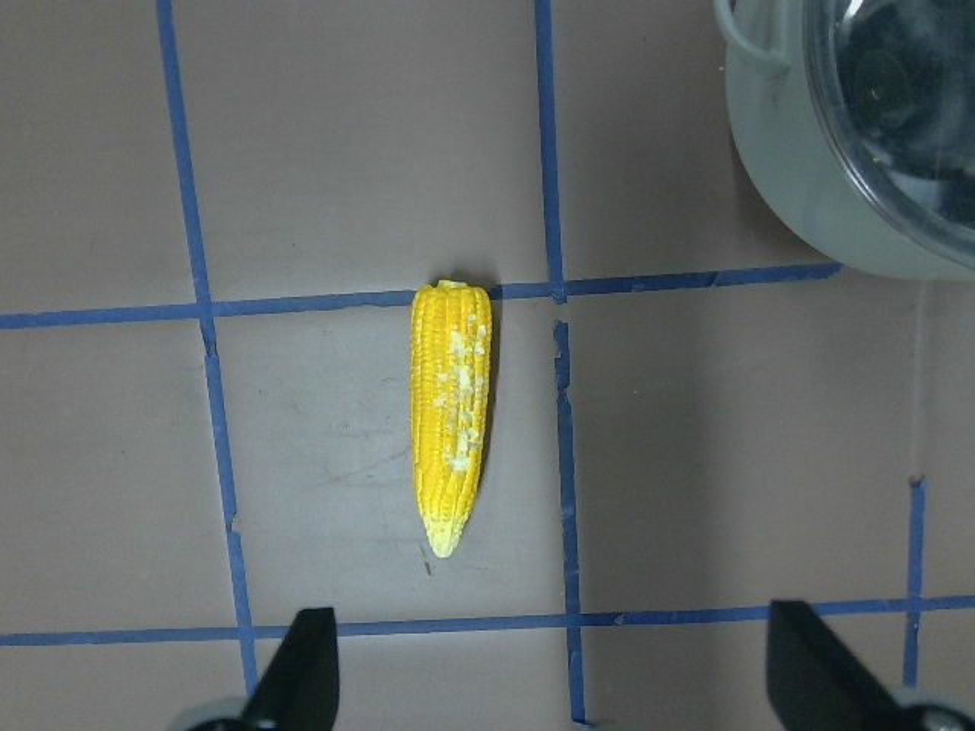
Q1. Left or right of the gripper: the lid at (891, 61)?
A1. right

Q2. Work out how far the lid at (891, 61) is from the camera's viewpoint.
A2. 15.6 inches

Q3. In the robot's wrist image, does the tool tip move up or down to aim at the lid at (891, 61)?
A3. up

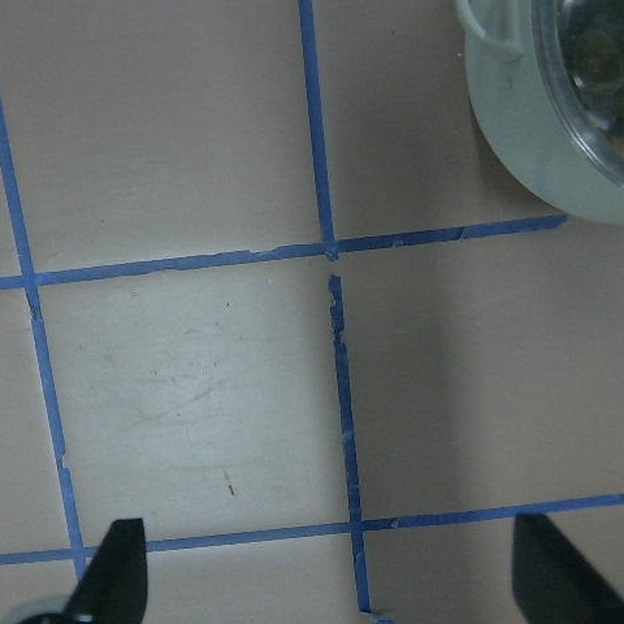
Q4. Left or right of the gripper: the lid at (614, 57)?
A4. right

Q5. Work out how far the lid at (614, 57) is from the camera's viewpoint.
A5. 15.7 inches

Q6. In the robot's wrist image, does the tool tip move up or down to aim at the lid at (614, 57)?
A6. up

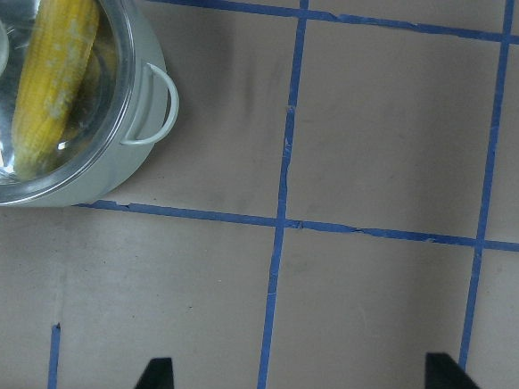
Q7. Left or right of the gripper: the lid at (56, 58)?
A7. left

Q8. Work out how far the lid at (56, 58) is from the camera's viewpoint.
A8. 14.7 inches

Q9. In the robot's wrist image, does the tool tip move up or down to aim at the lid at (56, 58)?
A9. up

